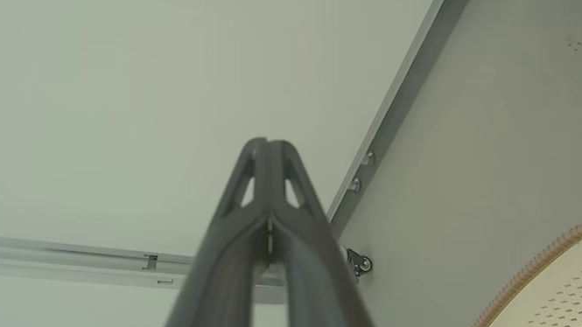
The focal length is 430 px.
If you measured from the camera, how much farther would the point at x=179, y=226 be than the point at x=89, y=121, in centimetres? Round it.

Approx. 23 centimeters

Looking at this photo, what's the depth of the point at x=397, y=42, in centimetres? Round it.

Approx. 82 centimeters

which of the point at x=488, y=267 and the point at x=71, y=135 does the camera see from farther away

The point at x=71, y=135

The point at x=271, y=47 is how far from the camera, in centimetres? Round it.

Approx. 79 centimeters

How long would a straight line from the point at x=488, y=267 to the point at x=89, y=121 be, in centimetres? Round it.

Approx. 76 centimeters

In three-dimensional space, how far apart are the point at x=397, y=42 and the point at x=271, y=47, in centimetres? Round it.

Approx. 24 centimeters

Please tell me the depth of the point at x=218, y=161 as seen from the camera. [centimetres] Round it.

Approx. 95 centimeters

